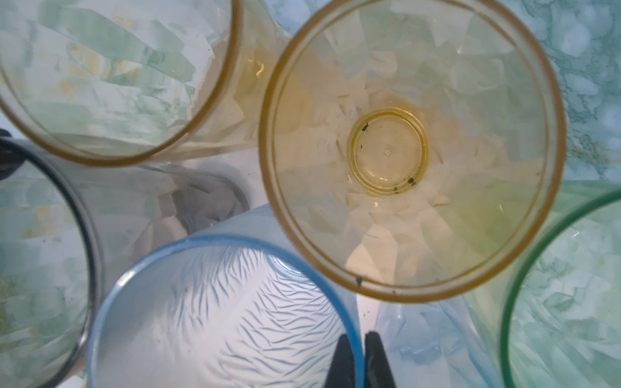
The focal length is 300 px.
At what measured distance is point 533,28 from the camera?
0.190 m

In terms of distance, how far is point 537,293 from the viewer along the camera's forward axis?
0.207m

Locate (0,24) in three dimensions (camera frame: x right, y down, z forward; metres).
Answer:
(-0.090, -0.046, 0.098)

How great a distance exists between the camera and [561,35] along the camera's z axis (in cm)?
18.7

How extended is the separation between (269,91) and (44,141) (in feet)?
0.218

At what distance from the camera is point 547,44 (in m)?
0.189

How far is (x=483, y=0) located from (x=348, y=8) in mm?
35

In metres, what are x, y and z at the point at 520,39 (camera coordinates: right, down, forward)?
(0.054, -0.037, 0.069)

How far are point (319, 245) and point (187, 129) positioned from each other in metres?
0.051

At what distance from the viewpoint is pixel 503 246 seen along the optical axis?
0.079 metres

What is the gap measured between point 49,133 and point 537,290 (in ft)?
0.936

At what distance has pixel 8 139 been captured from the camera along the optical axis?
105mm

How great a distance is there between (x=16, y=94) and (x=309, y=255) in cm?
9.8

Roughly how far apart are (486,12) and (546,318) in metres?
0.234

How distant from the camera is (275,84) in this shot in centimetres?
8.6

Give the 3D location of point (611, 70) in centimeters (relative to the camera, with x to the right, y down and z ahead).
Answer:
(21.6, -8.3, 18.3)

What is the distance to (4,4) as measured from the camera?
0.098 metres

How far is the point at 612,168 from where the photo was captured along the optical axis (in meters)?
0.188
